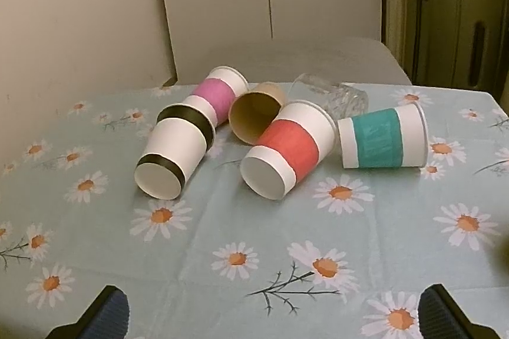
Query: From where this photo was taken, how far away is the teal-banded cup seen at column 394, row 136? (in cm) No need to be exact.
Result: 35cm, roughly.
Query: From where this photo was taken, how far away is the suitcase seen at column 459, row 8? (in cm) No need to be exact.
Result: 91cm, roughly.
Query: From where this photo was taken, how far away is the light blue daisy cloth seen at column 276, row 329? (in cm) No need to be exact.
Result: 25cm, roughly.
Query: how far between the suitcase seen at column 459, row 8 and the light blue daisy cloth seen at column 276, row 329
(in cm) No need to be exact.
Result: I get 111cm.
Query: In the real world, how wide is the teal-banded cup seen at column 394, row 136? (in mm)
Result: The teal-banded cup seen at column 394, row 136: about 59mm.
